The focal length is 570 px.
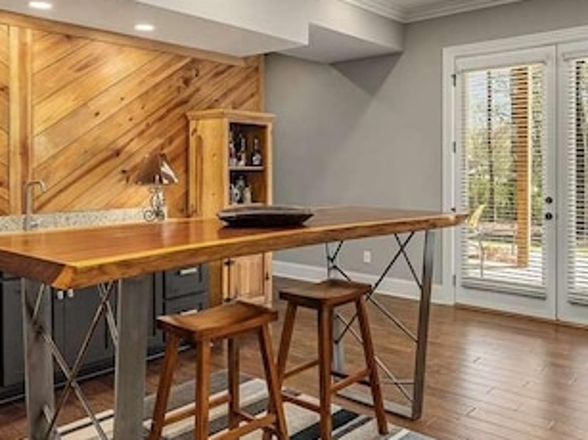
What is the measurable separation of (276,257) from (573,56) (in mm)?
3790

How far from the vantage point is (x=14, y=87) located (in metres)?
3.71

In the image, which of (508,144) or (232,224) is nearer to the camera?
(232,224)

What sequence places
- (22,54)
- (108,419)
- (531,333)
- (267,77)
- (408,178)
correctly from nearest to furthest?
1. (108,419)
2. (22,54)
3. (531,333)
4. (408,178)
5. (267,77)

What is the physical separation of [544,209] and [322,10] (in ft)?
8.48

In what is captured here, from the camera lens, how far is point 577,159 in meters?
4.99

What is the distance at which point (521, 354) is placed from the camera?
4362 millimetres

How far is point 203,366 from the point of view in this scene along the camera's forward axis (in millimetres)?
2038

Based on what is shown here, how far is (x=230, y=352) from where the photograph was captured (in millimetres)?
2457

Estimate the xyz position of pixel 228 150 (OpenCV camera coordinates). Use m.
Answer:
(-0.59, -0.63, 4.99)

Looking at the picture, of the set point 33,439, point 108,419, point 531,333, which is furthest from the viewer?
point 531,333

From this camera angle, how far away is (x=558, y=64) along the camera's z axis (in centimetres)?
500

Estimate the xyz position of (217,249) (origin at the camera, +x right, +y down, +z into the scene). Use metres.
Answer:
(-0.23, 0.08, 1.71)

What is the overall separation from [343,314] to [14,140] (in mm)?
3071

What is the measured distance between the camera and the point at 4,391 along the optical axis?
10.5ft

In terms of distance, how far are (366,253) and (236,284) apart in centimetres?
171

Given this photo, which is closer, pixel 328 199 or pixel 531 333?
pixel 531 333

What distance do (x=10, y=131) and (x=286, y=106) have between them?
12.1 feet

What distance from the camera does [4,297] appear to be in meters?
3.12

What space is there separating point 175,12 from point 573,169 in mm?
3540

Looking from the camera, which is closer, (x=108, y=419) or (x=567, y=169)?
(x=108, y=419)

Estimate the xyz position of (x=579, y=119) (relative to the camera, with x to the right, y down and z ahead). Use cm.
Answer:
(237, -86, 496)

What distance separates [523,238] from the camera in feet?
17.5
